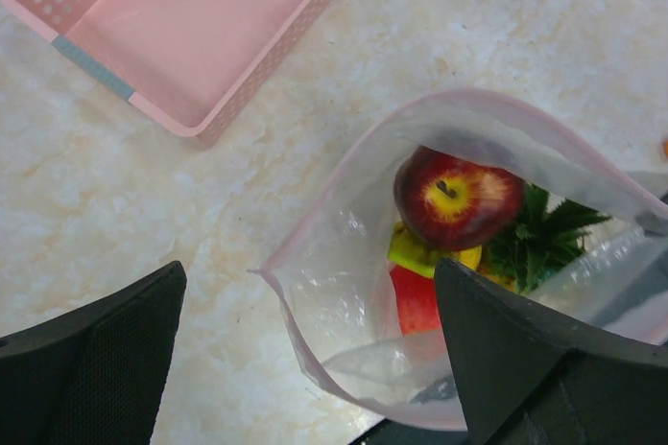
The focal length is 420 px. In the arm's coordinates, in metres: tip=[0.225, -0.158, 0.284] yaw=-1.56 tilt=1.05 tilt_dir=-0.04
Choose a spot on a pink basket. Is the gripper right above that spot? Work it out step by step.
Pink basket: pixel (181, 44)
Going straight down, the gripper lands at: (288, 281)
Error right in the image ≈ -0.116 m
Error up in the image ≈ 0.247 m
Image right, in the arm's axes = (cos(yaw), sin(yaw)) = (cos(-1.56), sin(-1.56)) = (0.011, -1.000)
Image up, in the arm's axes = (-sin(yaw), cos(yaw)) = (1.000, 0.011)
Move = error right × image right + error up × image up = -0.116 × (0.011, -1.000) + 0.247 × (1.000, 0.011) = (0.246, 0.119) m
Target = tip + move = (0.225, -0.158) + (0.246, 0.119) = (0.471, -0.039) m
Length of the move = √(0.246² + 0.119²) = 0.273 m
Lined up (within 0.02 m)? 0.273 ≥ 0.02, so no
